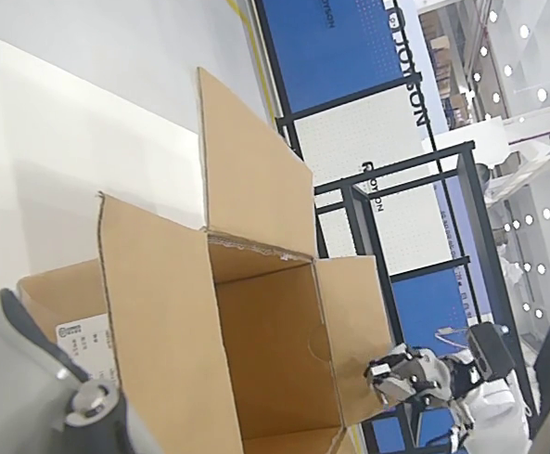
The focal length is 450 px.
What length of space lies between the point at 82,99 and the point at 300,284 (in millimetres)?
313

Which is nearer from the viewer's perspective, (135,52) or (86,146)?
(86,146)

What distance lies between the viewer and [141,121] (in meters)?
0.583

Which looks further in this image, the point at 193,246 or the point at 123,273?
the point at 193,246

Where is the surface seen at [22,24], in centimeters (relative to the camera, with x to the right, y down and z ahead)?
(-68.0, -54.6, 134.7)

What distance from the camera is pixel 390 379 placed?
530mm

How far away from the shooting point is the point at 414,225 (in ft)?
10.580

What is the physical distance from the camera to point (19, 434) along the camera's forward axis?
0.277 feet

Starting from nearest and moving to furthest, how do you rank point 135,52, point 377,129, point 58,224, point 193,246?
1. point 193,246
2. point 58,224
3. point 135,52
4. point 377,129

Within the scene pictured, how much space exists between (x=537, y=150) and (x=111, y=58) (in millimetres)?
5428

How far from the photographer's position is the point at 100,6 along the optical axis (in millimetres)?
1728

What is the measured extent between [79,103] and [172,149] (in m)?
0.159

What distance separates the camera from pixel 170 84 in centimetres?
207.8

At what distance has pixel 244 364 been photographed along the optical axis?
590mm

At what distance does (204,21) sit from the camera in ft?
8.660

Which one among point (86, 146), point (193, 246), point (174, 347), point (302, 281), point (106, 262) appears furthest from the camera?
point (302, 281)

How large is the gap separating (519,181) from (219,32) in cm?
471.9

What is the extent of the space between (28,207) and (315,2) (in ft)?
11.526

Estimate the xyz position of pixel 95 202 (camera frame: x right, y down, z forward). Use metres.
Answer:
(-0.172, -0.022, 0.465)

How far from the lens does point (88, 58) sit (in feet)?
5.219

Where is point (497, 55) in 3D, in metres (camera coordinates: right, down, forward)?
(2.889, -2.267, 5.628)

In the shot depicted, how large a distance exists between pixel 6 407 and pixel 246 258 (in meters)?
0.374

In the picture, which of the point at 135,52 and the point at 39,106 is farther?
the point at 135,52
